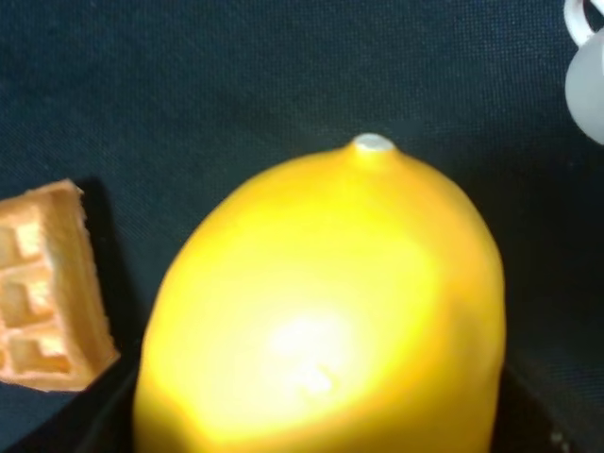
point (31,343) z distance from camera: 20.9cm
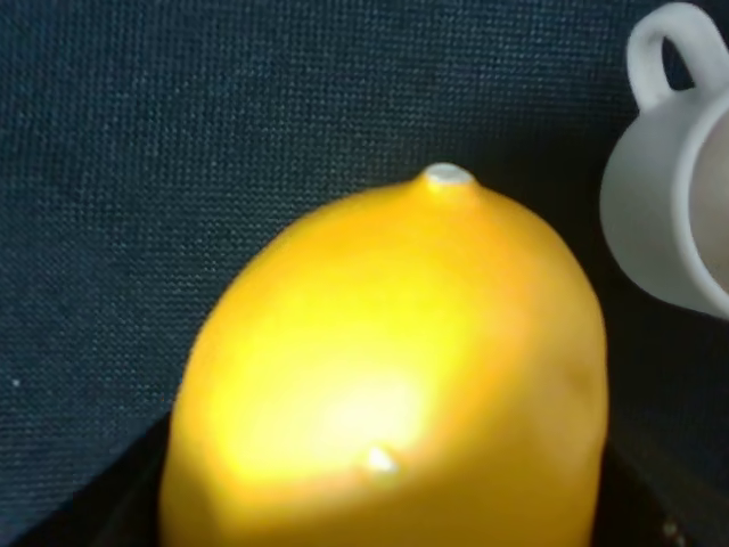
point (599,218) z distance from camera: 17.9cm
